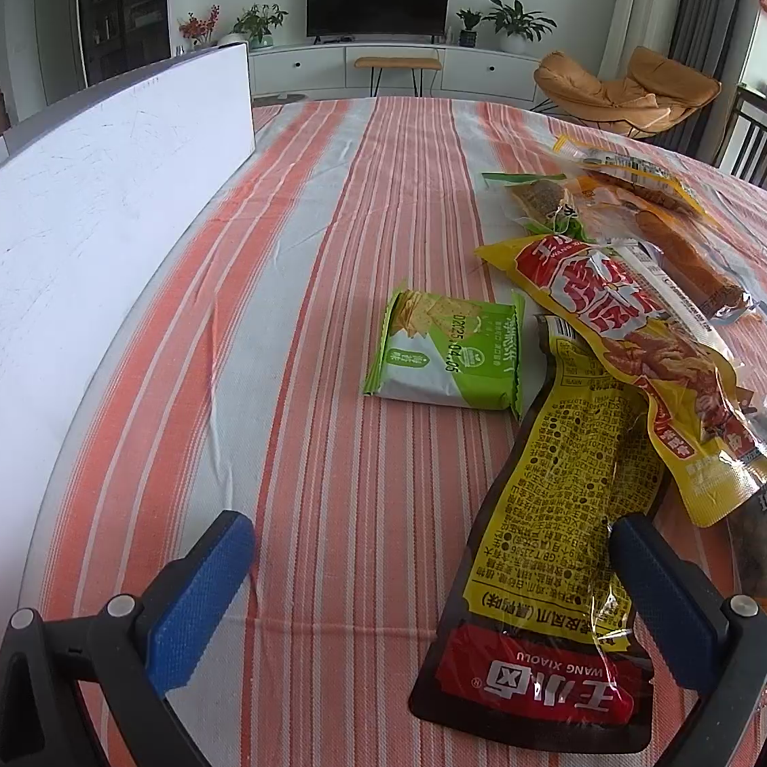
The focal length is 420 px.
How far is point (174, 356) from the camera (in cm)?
14.9
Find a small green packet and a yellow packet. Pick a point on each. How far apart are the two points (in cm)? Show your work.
Small green packet: at (444, 349), depth ≈ 14.8 cm
Yellow packet: at (633, 328), depth ≈ 14.3 cm
Difference in the image plane ≈ 7.2 cm
Depth difference = 14.8 − 14.3 = 0.5 cm
Total distance = √(difference in the image plane² + depth difference²) = √(7.2² + 0.5²) = 7.2 cm
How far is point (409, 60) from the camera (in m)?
1.83
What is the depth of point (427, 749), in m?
0.08
